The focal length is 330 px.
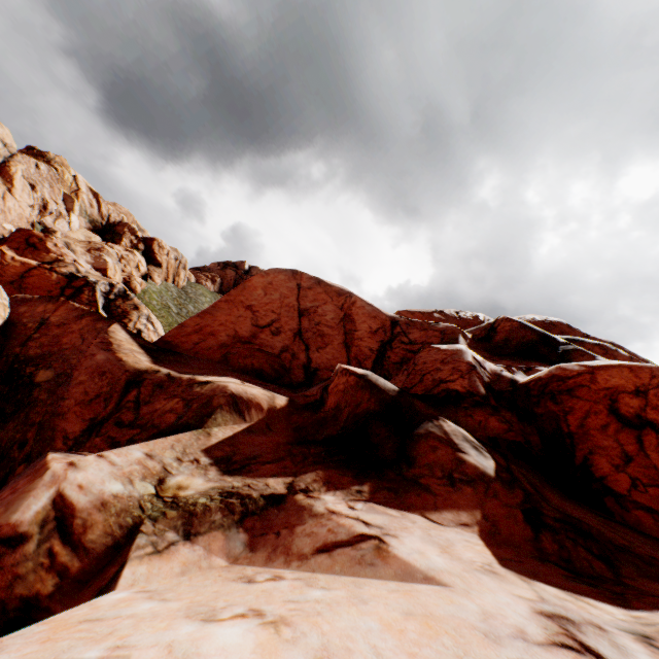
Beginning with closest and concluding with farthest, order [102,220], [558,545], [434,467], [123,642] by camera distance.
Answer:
[123,642] < [558,545] < [434,467] < [102,220]

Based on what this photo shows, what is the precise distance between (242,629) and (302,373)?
63.2 ft

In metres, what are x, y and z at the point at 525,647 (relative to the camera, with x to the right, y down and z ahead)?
(2.10, 3.40, 3.53)

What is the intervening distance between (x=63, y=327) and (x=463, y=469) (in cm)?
1936

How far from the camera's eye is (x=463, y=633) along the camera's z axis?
3.60 m

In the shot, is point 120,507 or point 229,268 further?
point 229,268

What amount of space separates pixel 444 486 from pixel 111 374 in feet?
41.8

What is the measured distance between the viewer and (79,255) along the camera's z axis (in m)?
33.9

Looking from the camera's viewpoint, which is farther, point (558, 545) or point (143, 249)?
point (143, 249)

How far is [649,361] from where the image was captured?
2573 centimetres

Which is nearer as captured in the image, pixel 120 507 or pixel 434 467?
pixel 120 507

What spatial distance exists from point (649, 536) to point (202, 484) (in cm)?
1175

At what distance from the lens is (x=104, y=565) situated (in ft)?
19.1

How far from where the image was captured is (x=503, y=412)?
1329cm

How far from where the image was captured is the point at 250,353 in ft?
74.4

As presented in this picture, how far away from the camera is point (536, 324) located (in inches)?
1110

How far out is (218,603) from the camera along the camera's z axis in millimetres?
4047

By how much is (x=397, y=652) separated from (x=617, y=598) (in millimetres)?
4581

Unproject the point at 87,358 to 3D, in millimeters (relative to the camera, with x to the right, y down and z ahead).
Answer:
(-10021, 1213, 13617)

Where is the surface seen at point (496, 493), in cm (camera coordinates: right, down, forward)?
(434, 426, 855)

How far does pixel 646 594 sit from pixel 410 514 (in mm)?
4028

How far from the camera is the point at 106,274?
35.0 meters

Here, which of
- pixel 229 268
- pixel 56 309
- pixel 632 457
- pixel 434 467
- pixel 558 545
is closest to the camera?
pixel 558 545
